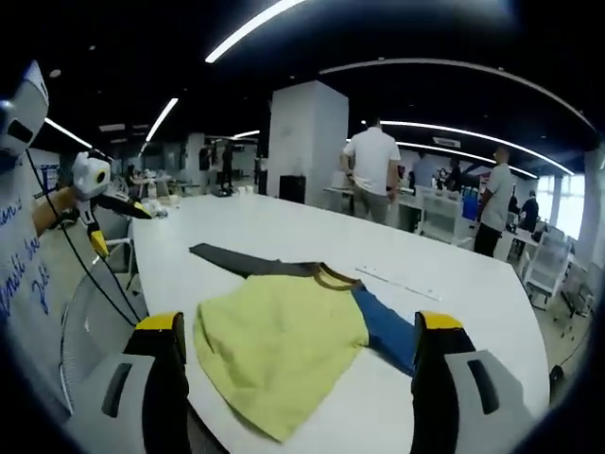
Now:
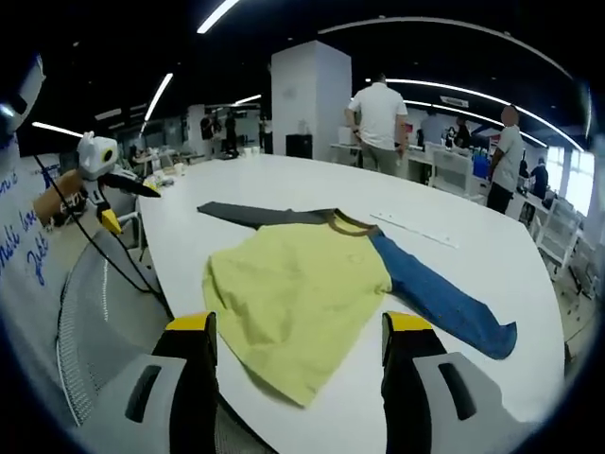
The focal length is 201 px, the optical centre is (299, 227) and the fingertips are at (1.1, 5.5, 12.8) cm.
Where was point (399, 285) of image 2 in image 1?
[376, 339]
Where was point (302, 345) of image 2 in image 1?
[283, 390]
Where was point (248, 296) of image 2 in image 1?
[235, 343]
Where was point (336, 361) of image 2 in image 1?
[313, 406]
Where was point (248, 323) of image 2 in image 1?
[234, 369]
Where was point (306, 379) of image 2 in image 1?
[286, 420]
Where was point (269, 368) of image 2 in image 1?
[253, 409]
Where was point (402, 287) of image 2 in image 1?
[378, 341]
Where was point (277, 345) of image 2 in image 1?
[260, 389]
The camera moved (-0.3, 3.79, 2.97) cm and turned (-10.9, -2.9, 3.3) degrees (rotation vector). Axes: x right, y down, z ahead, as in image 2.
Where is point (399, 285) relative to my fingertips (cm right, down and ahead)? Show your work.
In image 1: (376, 339)
Lens distortion: too large to triangulate
Estimated depth: about 30.6 cm
Right of the camera: about 17.3 cm
Down from the camera: about 10.0 cm
Offset = (right, down, depth) - fingertips = (17.3, 10.0, 30.6) - (1.1, 5.5, 12.8) = (16.2, 4.5, 17.8) cm
Between the fingers? no
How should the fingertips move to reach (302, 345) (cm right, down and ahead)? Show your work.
In image 1: (283, 390)
Lens distortion: too large to triangulate
Estimated depth: about 21.9 cm
Right of the camera: about 0.3 cm
Down from the camera: about 14.7 cm
Offset = (right, down, depth) - fingertips = (0.3, 14.7, 21.9) - (1.1, 5.5, 12.8) = (-0.8, 9.2, 9.1) cm
Between the fingers? no
